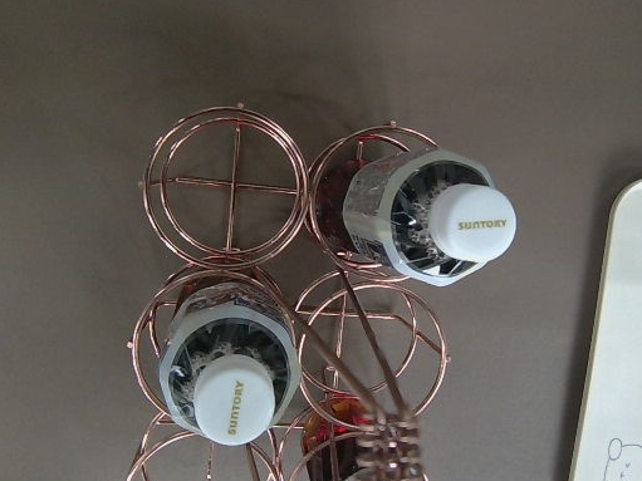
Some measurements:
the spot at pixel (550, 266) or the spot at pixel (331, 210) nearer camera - the spot at pixel (331, 210)
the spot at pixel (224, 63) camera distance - 0.412 m
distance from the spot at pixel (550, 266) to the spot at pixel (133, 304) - 0.319 m
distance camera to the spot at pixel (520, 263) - 0.453 m
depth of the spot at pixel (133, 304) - 0.428 m
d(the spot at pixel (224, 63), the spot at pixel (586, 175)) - 0.287 m
